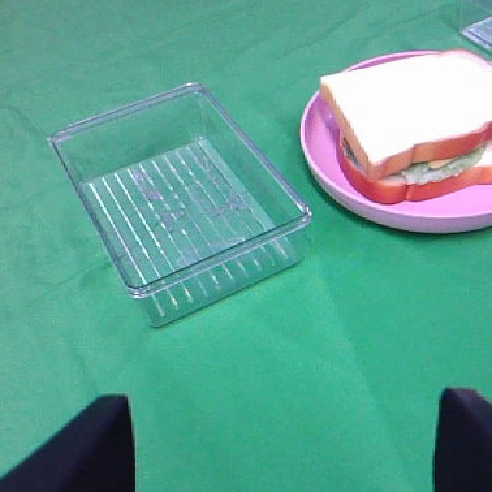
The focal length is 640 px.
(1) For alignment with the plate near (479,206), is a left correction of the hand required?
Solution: No
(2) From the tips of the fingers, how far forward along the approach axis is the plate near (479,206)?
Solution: About 37.1 centimeters
